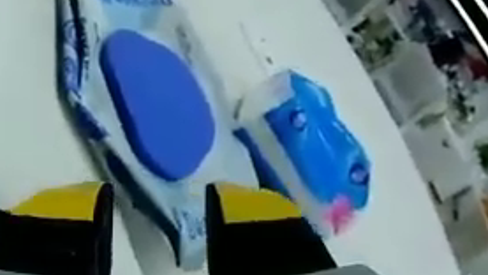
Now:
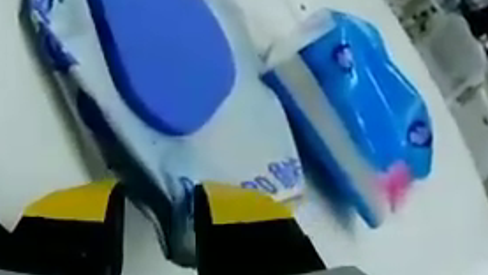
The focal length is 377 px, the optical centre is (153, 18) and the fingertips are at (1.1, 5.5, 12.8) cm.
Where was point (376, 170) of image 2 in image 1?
[322, 202]
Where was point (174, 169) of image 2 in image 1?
[178, 206]
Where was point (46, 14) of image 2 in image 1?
[78, 92]
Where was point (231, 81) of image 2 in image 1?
[212, 138]
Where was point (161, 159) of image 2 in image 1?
[168, 199]
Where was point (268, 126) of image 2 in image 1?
[240, 171]
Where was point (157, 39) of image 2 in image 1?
[158, 107]
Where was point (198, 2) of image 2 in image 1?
[186, 73]
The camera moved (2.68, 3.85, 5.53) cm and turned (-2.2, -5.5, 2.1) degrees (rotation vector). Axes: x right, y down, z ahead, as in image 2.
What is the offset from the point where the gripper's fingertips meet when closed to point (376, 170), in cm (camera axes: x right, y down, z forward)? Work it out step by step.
Match in image 1: (322, 202)
Lens distortion: too large to triangulate
Depth by eye ~ 20.3 cm
Right of the camera ~ 14.8 cm
Down from the camera ~ 10.0 cm
Offset = (right, down, depth) - fingertips = (14.8, 10.0, 20.3) - (1.1, 5.5, 12.8) = (13.7, 4.5, 7.5) cm
Would the fingertips close on that exact spot? no
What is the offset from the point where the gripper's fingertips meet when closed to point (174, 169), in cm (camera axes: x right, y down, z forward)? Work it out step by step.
Match in image 1: (178, 206)
Lens distortion: large, but it has little effect on this depth
Corrected for the turn = (178, 206) rotated by (2.2, 5.5, -2.1) degrees = (221, 189)
Disparity in x = 221 - 174 = 47 px
Pixels from centre = 221 - 153 = 68 px
Depth = (focal length * move right - pixels from centre * move ahead) / disparity = (377 * 2.68 - 68 * 5.53) / 47 = (1010.36 - 376.04) / 47 = 634.32 / 47 = 13.5 cm
Right of the camera ~ 0.8 cm
Down from the camera ~ 5.7 cm
Offset = (right, down, depth) - fingertips = (0.8, 5.7, 13.5) - (1.1, 5.5, 12.8) = (-0.3, 0.2, 0.7) cm
Would the fingertips close on that exact spot? maybe
